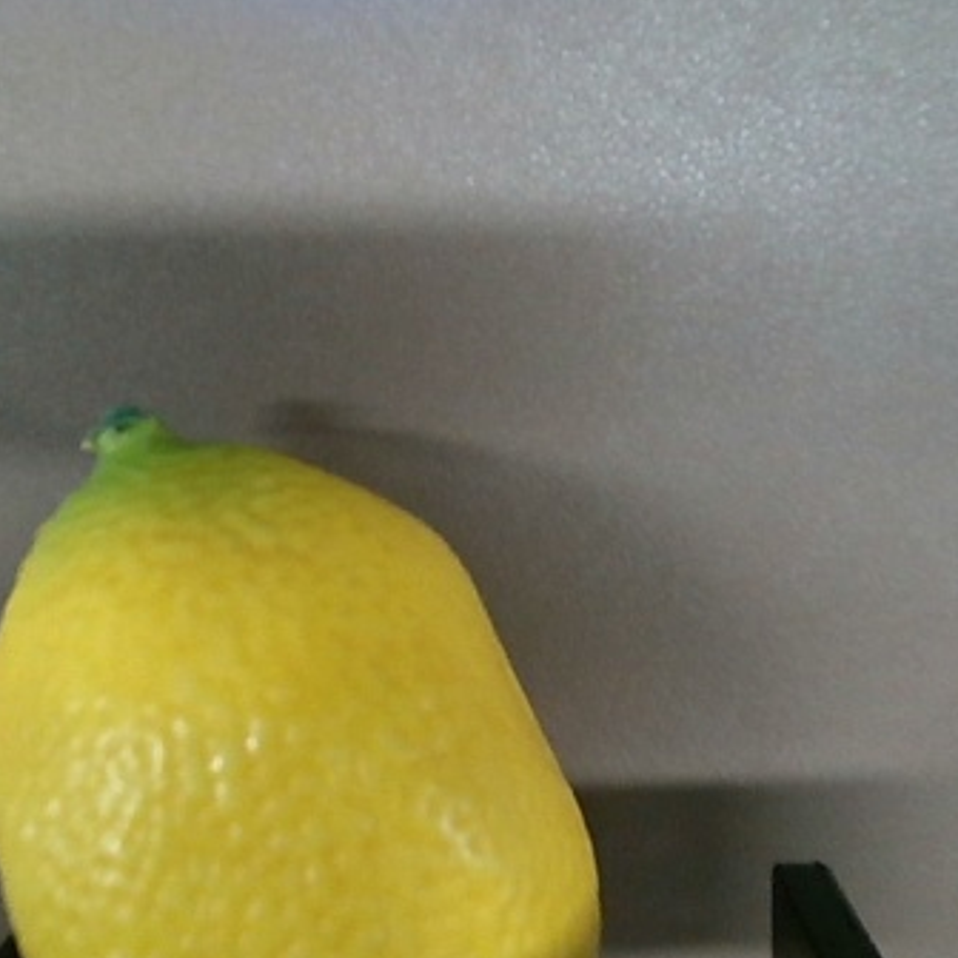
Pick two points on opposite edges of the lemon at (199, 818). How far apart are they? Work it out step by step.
Physical span ≈ 5.7 cm
Endpoints: (7, 909), (510, 672)
Span in the image = √((510 − 7)² + (909 − 672)²) = 556 px
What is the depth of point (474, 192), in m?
0.148
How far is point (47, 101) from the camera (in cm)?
14.4
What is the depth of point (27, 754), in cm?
10.8
